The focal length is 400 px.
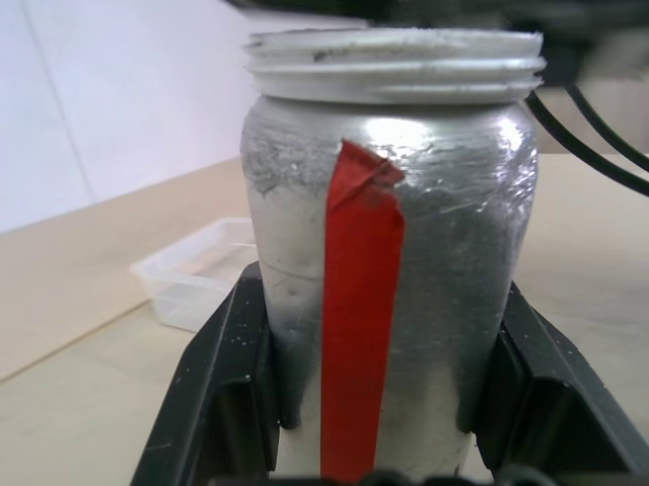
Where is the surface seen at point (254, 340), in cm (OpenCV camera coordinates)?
(-1.1, 1.5, 6.4)

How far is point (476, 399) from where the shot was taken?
0.228ft

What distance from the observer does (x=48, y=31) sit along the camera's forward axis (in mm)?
540

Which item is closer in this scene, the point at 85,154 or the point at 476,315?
the point at 476,315

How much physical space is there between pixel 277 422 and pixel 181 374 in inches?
0.84

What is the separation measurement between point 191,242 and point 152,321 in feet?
0.206

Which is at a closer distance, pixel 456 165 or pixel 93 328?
pixel 456 165

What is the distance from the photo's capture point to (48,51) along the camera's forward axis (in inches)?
21.37

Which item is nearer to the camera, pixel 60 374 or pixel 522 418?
pixel 522 418

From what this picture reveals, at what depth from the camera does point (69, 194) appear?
1.903 feet

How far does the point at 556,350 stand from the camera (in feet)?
0.205

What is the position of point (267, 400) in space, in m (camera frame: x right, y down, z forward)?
(-0.009, 0.025, 0.063)

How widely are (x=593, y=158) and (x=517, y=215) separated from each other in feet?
0.524

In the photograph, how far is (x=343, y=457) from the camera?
0.066 m

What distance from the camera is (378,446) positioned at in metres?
0.067

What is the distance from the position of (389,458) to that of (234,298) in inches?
1.54

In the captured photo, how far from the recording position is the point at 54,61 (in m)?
0.549
